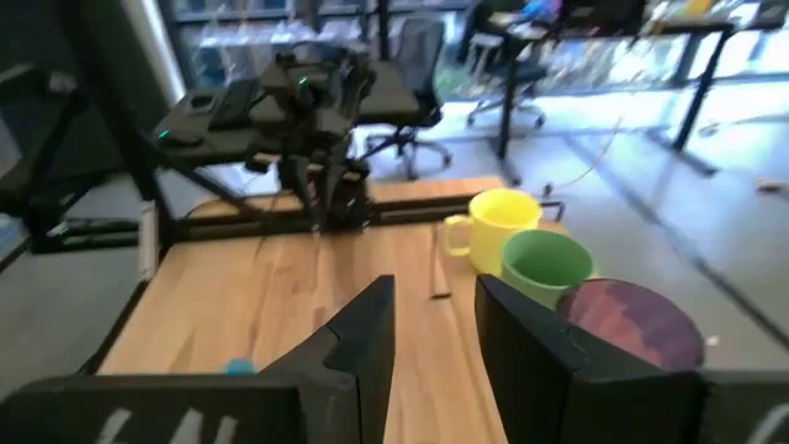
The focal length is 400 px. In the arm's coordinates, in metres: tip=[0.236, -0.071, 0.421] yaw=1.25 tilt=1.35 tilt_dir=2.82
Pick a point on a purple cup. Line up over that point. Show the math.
Purple cup: at (631, 323)
Going straight down, the gripper lands: below the picture
Offset right in the picture ~ 0.155 m
Offset up in the picture ~ 0.120 m
Picture right, in the arm's axes = (cos(yaw), sin(yaw)) = (cos(1.25), sin(1.25)) = (0.315, 0.949)
Picture up, in the arm's axes = (-sin(yaw), cos(yaw)) = (-0.949, 0.315)
Move = offset right * picture right + offset up * picture up = 0.155 * (0.315, 0.949) + 0.120 * (-0.949, 0.315) = (-0.065, 0.185) m
New position = tip + move = (0.236, -0.071) + (-0.065, 0.185) = (0.171, 0.114) m
Distance to move = sqrt((-0.065)**2 + 0.185**2) = 0.196 m
Lined up before the move (within 0.02 m)? 0.196 >= 0.02, so no
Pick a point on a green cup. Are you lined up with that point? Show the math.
Green cup: at (549, 268)
Going straight down, the gripper lands: below the picture
Offset right in the picture ~ 0.143 m
Offset up in the picture ~ 0.246 m
Picture right, in the arm's axes = (cos(yaw), sin(yaw)) = (cos(1.25), sin(1.25)) = (0.315, 0.949)
Picture up, in the arm's axes = (-sin(yaw), cos(yaw)) = (-0.949, 0.315)
Move = offset right * picture right + offset up * picture up = 0.143 * (0.315, 0.949) + 0.246 * (-0.949, 0.315) = (-0.188, 0.213) m
New position = tip + move = (0.236, -0.071) + (-0.188, 0.213) = (0.048, 0.142) m
Distance to move = sqrt((-0.188)**2 + 0.213**2) = 0.284 m
Lined up (within 0.02 m)? 0.284 >= 0.02, so no
